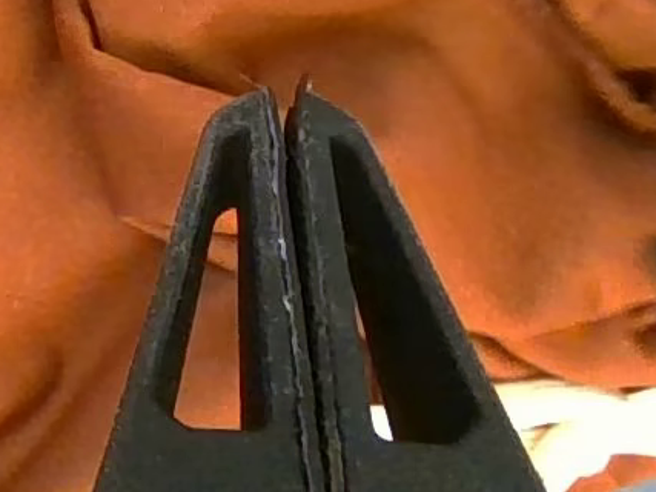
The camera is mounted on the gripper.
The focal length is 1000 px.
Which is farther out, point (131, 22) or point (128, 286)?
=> Farther: point (128, 286)
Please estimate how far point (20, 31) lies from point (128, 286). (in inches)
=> approx 2.4 inches
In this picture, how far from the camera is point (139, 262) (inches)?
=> Maybe 8.7 inches.
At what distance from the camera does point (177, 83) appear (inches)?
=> It's roughly 7.5 inches from the lens.
